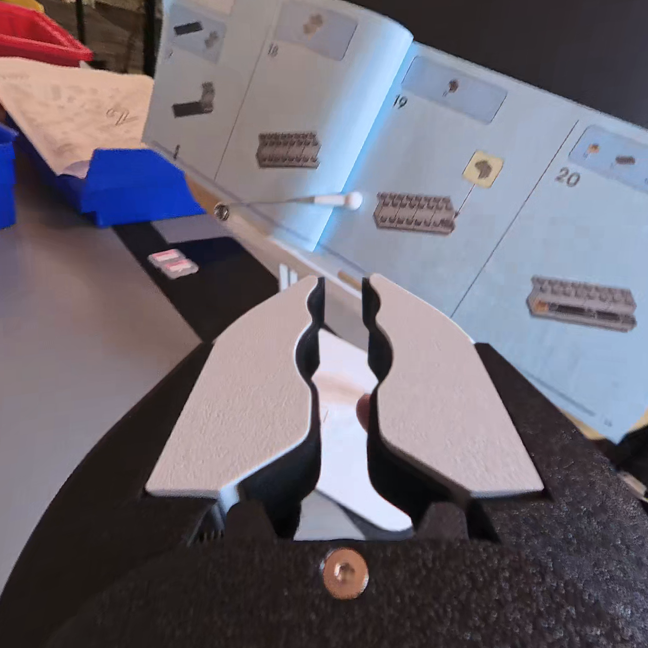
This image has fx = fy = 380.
Camera-wise, point (45, 413) or the open instruction booklet @ (432, 168), which is closer? Return JSON.
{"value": "open instruction booklet @ (432, 168)"}
Out of point (641, 199) and point (388, 391), which is closer in? Return JSON.
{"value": "point (388, 391)"}
Which object lies further away from the lens, point (368, 103) or point (207, 50)? Return JSON.
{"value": "point (207, 50)"}
distance camera point (446, 411)
Give it in inches. Return JSON.
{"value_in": 3.0}
Compute the depth of point (324, 80) in camera coordinates. Give it in inches. Return JSON.
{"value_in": 8.1}
How much distance lies between point (207, 50) and the open instruction booklet @ (432, 168), point to point, in inches? Return JSON.
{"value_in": 6.8}
